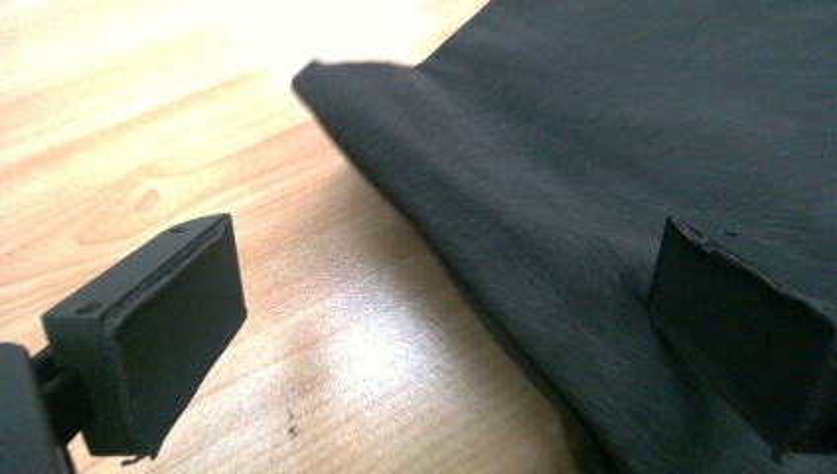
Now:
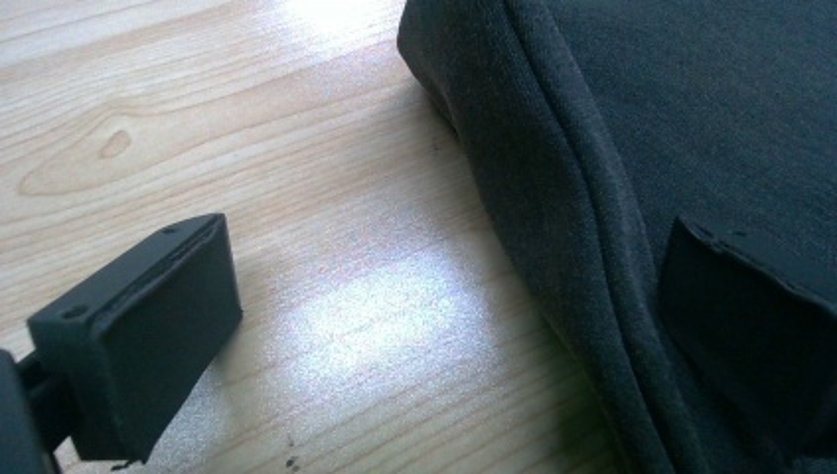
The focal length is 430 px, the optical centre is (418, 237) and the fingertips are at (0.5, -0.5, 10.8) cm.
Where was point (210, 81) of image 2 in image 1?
[217, 144]
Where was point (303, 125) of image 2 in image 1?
[291, 174]
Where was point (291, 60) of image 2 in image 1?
[280, 122]
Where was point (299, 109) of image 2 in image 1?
[288, 162]
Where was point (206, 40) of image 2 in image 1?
[213, 110]
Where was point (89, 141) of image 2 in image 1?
[129, 198]
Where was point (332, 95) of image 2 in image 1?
[314, 148]
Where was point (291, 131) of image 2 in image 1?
[282, 179]
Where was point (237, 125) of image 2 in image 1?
[241, 178]
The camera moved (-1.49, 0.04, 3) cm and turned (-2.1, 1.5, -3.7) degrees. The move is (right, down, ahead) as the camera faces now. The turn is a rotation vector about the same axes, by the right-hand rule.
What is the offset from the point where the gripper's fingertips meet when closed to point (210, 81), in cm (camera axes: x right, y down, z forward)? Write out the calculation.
Same point in image 1: (217, 144)
Lens distortion: small
With the camera's turn undone = (217, 144) rotated by (2.1, -1.5, 3.7) degrees = (208, 113)
Parallax in y = 113 - 81 = 32 px
Pixels from centre = 113 - 237 = -124 px
Depth = (focal length · move down - pixels from centre · move ahead) / parallax = (430 · 0.04 - (-124) · 3) / 32 = (17.2 - (-372)) / 32 = 389.2 / 32 = 12.2 cm
Right of the camera = (x - centre x) · depth / focal length = (210 - 418) · 12.2 / 430 = -5.9 cm
Down from the camera = (y - centre y) · depth / focal length = (81 - 237) · 12.2 / 430 = -4.4 cm
Offset = (right, down, depth) - fingertips = (-5.9, -4.4, 12.2) - (0.5, -0.5, 10.8) = (-6.4, -3.9, 1.4) cm
Would the fingertips close on that exact spot? no
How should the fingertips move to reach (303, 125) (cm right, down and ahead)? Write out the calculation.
Same point in image 1: (291, 174)
Lens distortion: small
With the camera's turn undone = (291, 174) rotated by (2.1, -1.5, 3.7) degrees = (283, 149)
Parallax in y = 149 - 125 = 24 px
Pixels from centre = 149 - 237 = -88 px
Depth = (focal length · move down - pixels from centre · move ahead) / parallax = (430 · 0.04 - (-88) · 3) / 24 = (17.2 - (-264)) / 24 = 281.2 / 24 = 11.7 cm
Right of the camera = (x - centre x) · depth / focal length = (303 - 418) · 11.7 / 430 = -3.1 cm
Down from the camera = (y - centre y) · depth / focal length = (125 - 237) · 11.7 / 430 = -3.0 cm
Offset = (right, down, depth) - fingertips = (-3.1, -3.0, 11.7) - (0.5, -0.5, 10.8) = (-3.6, -2.5, 0.9) cm
Would the fingertips close on that exact spot? no
